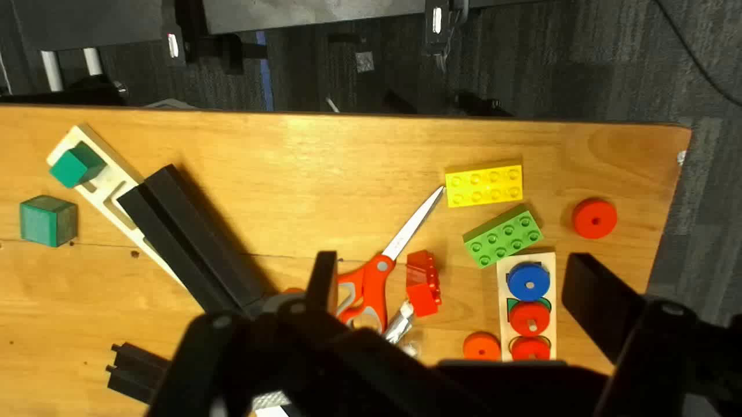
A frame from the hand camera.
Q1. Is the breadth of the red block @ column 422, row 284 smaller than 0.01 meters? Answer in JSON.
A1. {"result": false}

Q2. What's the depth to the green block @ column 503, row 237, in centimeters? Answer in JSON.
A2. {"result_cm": 38.5}

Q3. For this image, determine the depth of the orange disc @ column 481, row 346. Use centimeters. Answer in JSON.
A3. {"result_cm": 44.0}

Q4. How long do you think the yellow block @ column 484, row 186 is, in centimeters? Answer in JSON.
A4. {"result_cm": 6.5}

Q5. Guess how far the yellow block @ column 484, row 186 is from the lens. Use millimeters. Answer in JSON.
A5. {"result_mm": 369}

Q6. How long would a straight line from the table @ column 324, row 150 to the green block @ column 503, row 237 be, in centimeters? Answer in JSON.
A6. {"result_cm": 18.3}

